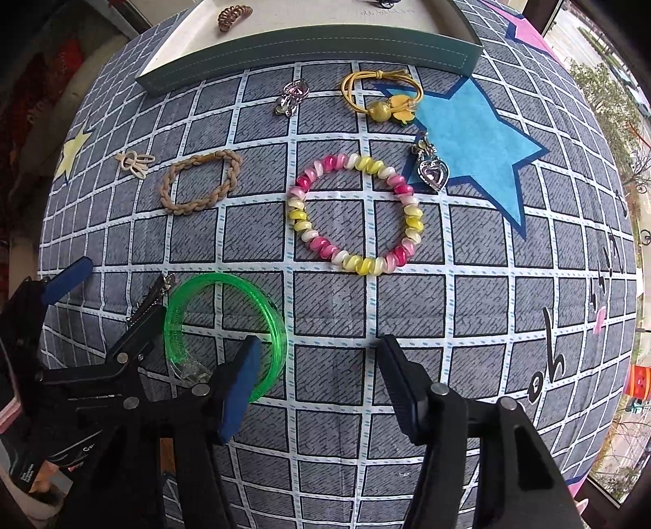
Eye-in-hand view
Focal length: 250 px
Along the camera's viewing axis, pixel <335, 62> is 14 centimetres out.
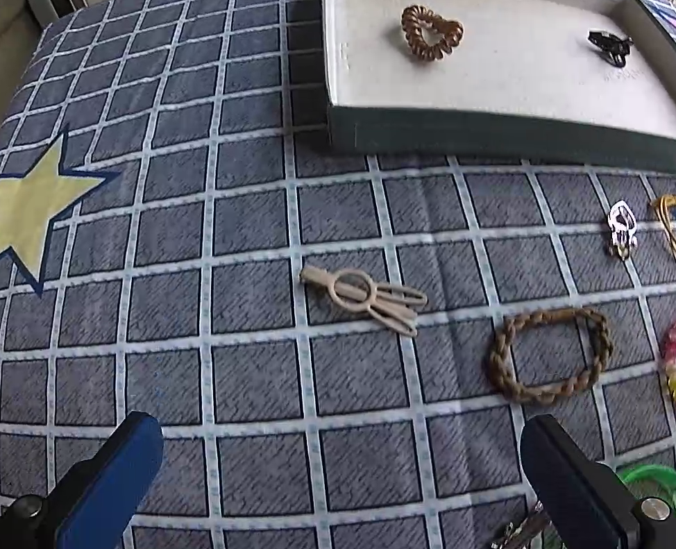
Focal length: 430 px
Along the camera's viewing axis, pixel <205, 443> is 16 centimetres out.
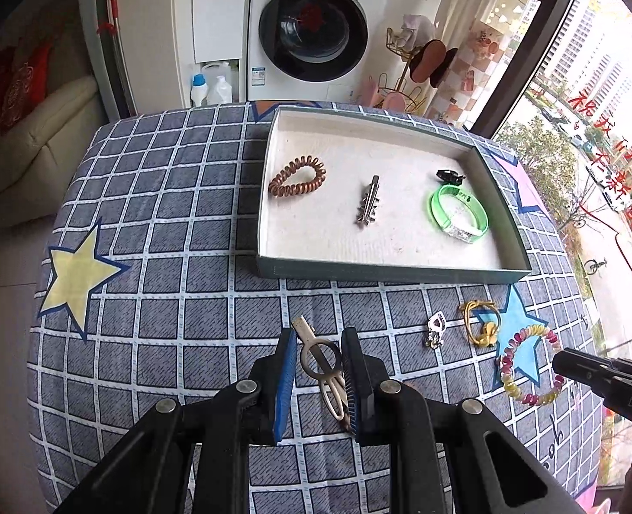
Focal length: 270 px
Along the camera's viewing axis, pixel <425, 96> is 118 centimetres out.
